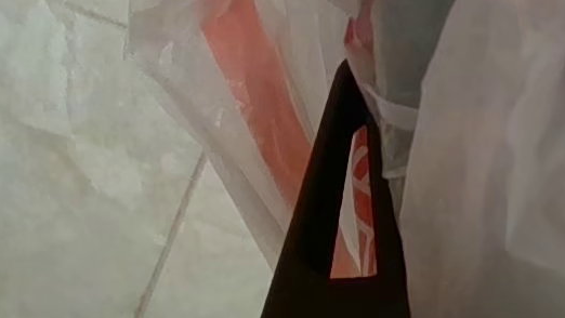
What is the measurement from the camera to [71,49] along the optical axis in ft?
1.27

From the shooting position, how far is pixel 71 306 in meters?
0.48

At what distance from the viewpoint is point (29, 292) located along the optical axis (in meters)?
0.47

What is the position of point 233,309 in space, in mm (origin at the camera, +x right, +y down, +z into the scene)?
(-30, 97, 471)

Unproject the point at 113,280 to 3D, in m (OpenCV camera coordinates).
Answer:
(-0.104, 0.075, 0.465)

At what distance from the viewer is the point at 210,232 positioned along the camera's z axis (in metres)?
0.44

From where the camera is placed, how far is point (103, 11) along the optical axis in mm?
374

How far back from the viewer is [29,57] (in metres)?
0.39

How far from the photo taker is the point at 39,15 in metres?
0.38

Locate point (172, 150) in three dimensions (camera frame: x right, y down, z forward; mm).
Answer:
(-62, -5, 414)

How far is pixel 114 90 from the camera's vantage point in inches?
15.65

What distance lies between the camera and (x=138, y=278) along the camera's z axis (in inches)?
18.22
